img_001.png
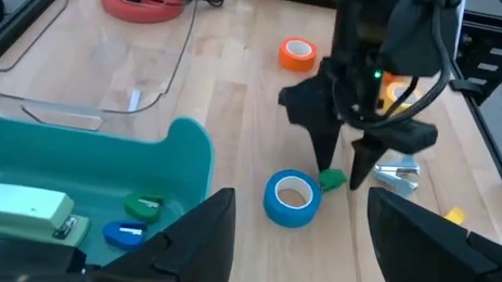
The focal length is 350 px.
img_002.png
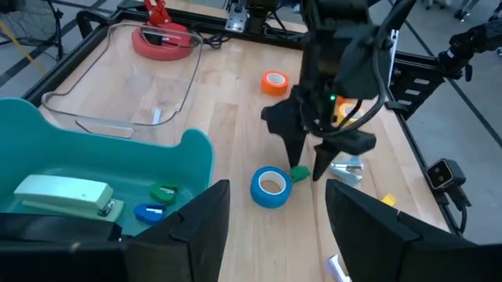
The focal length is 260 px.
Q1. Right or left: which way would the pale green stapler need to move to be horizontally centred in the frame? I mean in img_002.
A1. Right.

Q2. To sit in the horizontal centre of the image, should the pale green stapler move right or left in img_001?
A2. Right.

